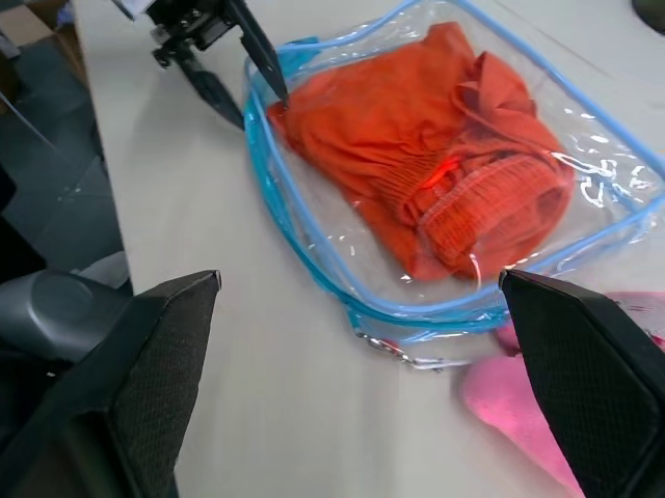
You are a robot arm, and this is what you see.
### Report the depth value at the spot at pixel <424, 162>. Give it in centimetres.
roughly 25.4 cm

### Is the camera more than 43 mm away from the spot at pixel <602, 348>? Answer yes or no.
yes

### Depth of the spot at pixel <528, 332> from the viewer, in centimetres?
roughly 9.0 cm

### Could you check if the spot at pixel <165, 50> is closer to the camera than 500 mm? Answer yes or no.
yes

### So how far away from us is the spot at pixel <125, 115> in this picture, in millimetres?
roughly 370 mm

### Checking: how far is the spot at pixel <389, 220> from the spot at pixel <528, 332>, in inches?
roughly 6.6 in

